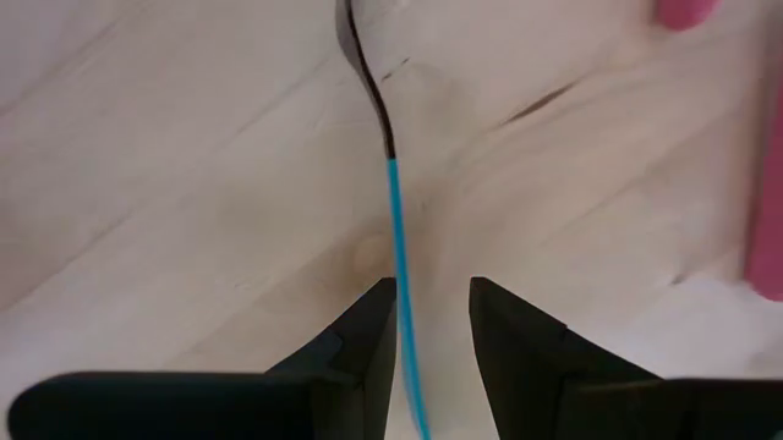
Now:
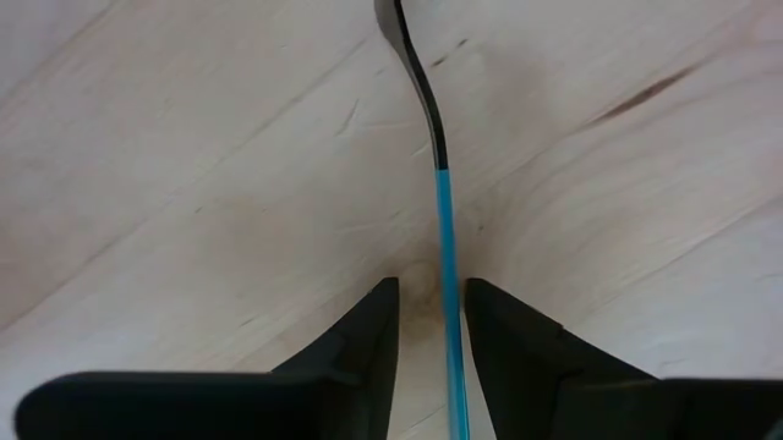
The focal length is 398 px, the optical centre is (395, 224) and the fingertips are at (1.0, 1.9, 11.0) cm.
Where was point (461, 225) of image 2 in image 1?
[408, 203]
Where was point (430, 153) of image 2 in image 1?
[382, 146]
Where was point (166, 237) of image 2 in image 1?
[162, 220]
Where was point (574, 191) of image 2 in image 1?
[494, 174]
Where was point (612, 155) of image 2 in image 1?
[520, 147]
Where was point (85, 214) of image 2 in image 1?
[86, 200]
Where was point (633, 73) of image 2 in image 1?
[532, 86]
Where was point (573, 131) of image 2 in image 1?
[490, 129]
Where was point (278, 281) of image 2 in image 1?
[260, 254]
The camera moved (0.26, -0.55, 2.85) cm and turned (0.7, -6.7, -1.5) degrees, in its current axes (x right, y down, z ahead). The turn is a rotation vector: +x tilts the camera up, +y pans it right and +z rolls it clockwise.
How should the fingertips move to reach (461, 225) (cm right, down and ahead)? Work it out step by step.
Same point in image 1: (408, 203)
Lens distortion: small
Without the rotation = (408, 203) rotated by (-0.7, 6.7, 1.5) degrees = (455, 209)
Disparity in y = 209 - 225 = -16 px
Pixels from centre = 209 - 224 = -15 px
Depth = (focal length × move down - pixels from centre × move ahead) / disparity = (398 × (-0.55) - (-15) × 2.85) / (-16) = (-218.9 - (-42.75)) / (-16) = -176.15 / (-16) = 11.0 cm
Right of the camera = (x - centre x) × depth / focal length = (461 - 395) × 11.0 / 398 = 1.8 cm
Down from the camera = (y - centre y) × depth / focal length = (225 - 224) × 11.0 / 398 = 0.0 cm
From the fingertips = (right, down, depth) - fingertips = (1.8, 0.0, 11.0) - (1.0, 1.9, 11.0) = (0.8, -1.9, 0.0) cm
Between the fingers? maybe
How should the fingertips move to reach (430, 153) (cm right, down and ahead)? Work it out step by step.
Same point in image 1: (382, 146)
Lens distortion: small
Without the rotation = (382, 146) rotated by (-0.7, 6.7, 1.5) degrees = (431, 151)
Disparity in y = 151 - 153 = -2 px, too small to triangulate
Estimated depth ≈ 10.7 cm
Right of the camera = (x - centre x) × depth / focal length = (430 - 395) × 10.7 / 398 = 0.9 cm
Down from the camera = (y - centre y) × depth / focal length = (153 - 224) × 10.7 / 398 = -1.9 cm
From the fingertips = (right, down, depth) - fingertips = (0.9, -1.9, 10.7) - (1.0, 1.9, 11.0) = (-0.1, -3.8, -0.3) cm
Between the fingers? no
